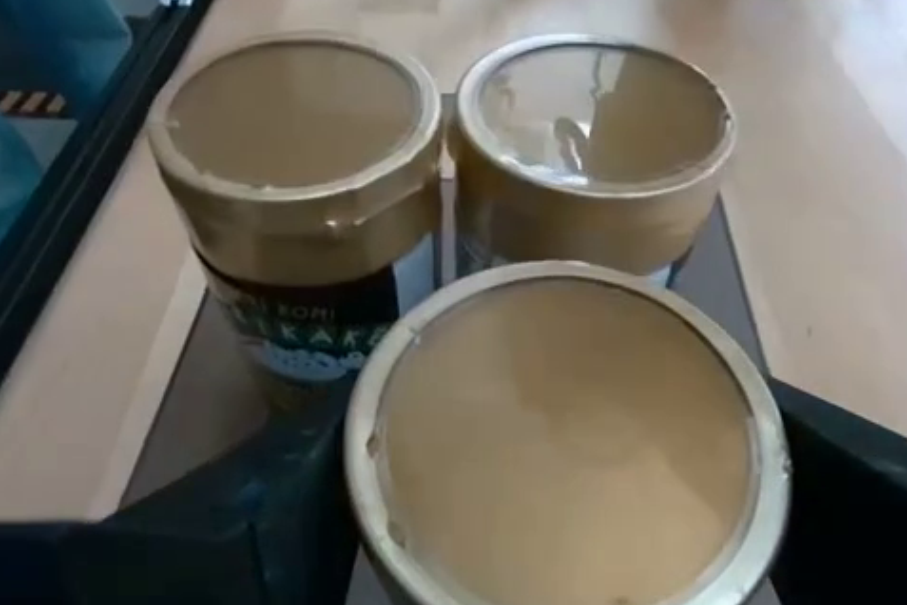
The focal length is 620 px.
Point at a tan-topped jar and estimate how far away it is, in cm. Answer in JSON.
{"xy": [295, 128], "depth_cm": 12.7}
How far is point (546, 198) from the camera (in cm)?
11.4
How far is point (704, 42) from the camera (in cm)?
37.0
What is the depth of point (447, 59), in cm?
34.6
